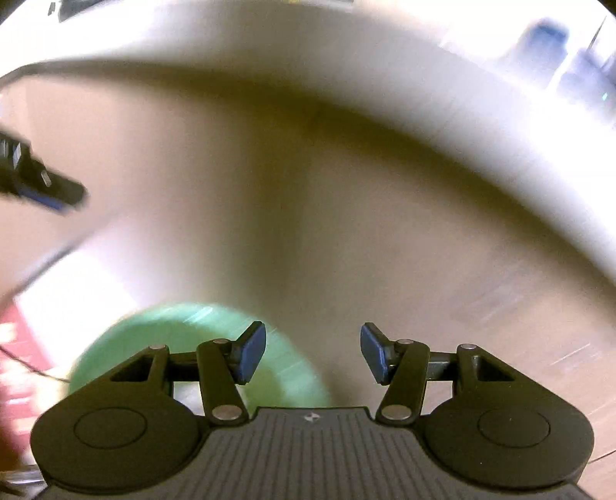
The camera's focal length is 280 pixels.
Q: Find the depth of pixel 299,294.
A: 202 millimetres
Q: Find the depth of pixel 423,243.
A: 149 millimetres
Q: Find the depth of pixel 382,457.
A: 42 millimetres
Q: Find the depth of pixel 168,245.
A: 233 millimetres
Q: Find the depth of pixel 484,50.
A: 82 millimetres
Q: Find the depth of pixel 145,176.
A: 211 millimetres
